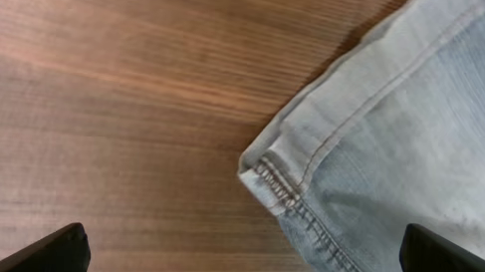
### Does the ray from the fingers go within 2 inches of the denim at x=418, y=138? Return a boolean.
False

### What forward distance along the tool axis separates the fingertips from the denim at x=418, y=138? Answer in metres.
Approx. 0.106 metres.

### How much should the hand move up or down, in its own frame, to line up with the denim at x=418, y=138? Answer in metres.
Down 0.023 metres.

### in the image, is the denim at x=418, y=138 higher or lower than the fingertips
Higher.

